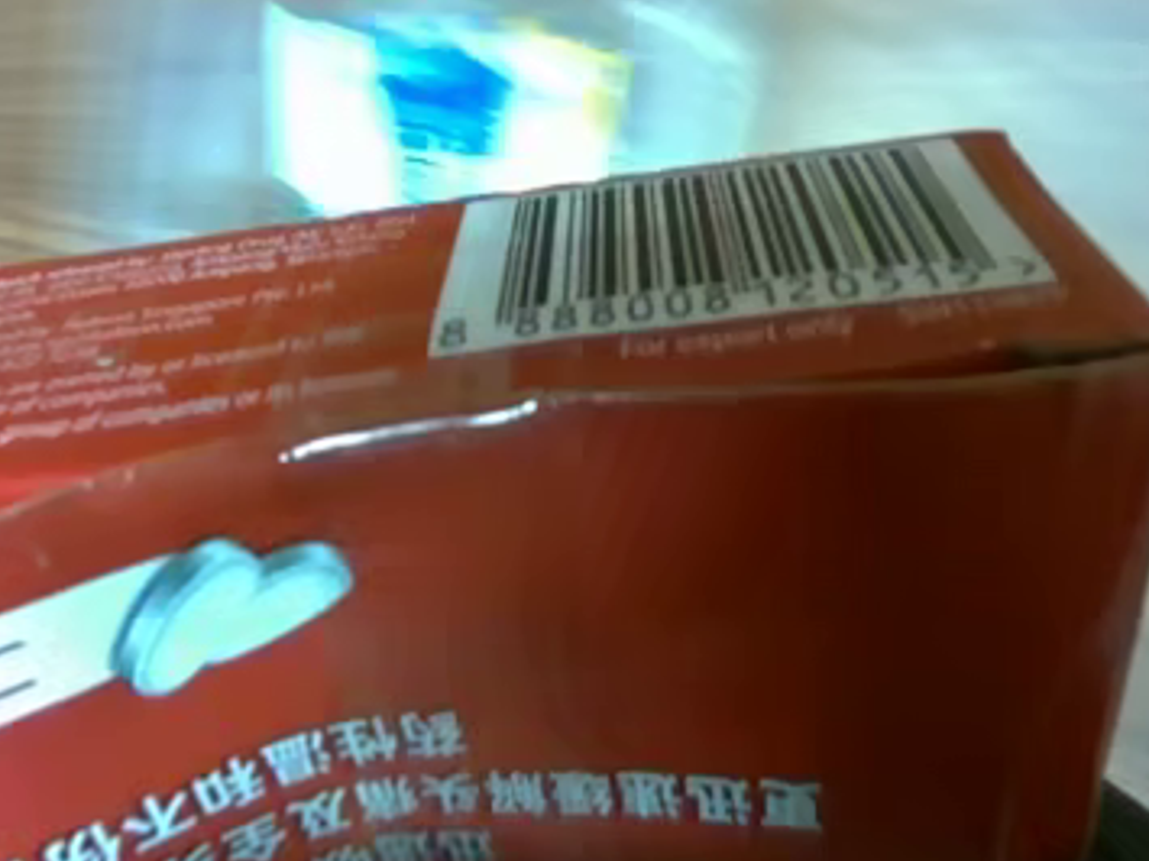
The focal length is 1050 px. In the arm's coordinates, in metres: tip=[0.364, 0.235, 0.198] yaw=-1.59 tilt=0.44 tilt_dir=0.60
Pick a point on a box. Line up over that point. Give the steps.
Box: pixel (464, 577)
Going straight down, the gripper lands at: (571, 753)
Gap right in the image ≈ 0.005 m, after correcting for the viewing angle (in raw pixels, the point is left of the landing spot)
Gap up in the image ≈ 0.027 m
Image right, in the arm's axes = (cos(yaw), sin(yaw)) = (cos(-1.59), sin(-1.59)) = (-0.019, -1.000)
Image up, in the arm's axes = (-sin(yaw), cos(yaw)) = (1.000, -0.019)
Move = gap right × image right + gap up × image up = 0.005 × (-0.019, -1.000) + 0.027 × (1.000, -0.019) = (0.027, -0.006) m
New position = tip + move = (0.364, 0.235) + (0.027, -0.006) = (0.391, 0.229) m
Distance to move = √(0.027² + (-0.006)²) = 0.028 m
Lined up before moving (within 0.02 m)? 0.028 ≥ 0.02, so no
